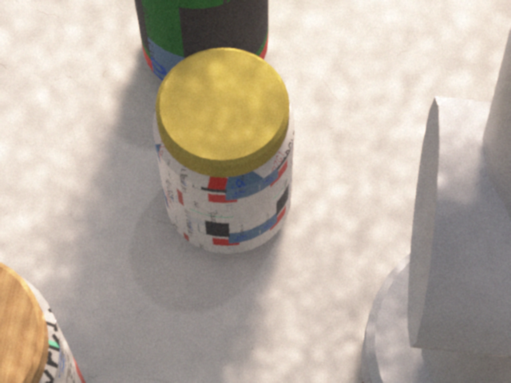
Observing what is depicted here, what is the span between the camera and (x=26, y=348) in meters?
0.462

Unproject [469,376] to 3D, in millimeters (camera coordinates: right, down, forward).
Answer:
(88, 76, 504)

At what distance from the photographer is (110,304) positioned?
601 mm

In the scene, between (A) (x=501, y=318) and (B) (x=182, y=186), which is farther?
(B) (x=182, y=186)

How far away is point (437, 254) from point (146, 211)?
25.3 centimetres

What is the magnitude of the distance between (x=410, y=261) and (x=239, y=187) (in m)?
0.096

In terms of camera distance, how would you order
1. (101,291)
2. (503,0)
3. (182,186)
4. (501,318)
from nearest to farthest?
(501,318) < (182,186) < (101,291) < (503,0)

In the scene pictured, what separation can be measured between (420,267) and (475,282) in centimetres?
3.5

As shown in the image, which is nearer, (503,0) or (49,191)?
(49,191)

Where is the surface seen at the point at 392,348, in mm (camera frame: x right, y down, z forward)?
(62, 71, 554)

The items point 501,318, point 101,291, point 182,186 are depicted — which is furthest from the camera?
point 101,291

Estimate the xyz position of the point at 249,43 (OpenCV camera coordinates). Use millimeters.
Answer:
(-3, -74, 615)

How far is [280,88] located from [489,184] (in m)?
0.158

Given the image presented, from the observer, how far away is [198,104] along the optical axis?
1.744 feet

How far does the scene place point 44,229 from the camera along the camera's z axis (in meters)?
0.618

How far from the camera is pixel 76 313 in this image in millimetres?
599

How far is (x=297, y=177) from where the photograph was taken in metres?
0.629

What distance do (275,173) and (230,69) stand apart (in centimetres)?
5.0

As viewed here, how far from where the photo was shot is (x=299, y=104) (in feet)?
2.121

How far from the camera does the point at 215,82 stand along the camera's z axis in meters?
0.536

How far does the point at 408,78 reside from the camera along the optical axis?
0.653 metres

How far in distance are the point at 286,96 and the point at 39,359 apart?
0.158 meters

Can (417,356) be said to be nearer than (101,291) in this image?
Yes
